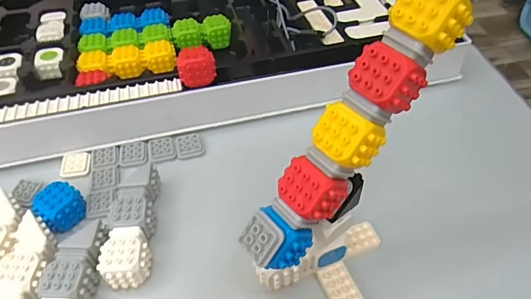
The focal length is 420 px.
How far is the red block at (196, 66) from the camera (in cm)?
42.9
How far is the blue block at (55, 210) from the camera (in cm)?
37.7
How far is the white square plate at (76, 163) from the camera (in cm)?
42.8
